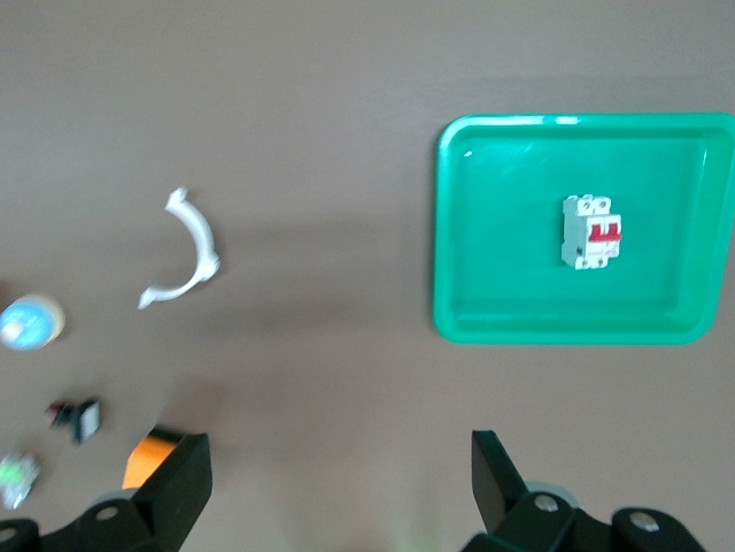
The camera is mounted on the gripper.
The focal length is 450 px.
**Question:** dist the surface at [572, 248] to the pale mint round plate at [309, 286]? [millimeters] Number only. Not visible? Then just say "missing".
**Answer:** missing

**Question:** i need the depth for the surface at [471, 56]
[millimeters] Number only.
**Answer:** 489

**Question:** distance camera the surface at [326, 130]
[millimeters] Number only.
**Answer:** 512

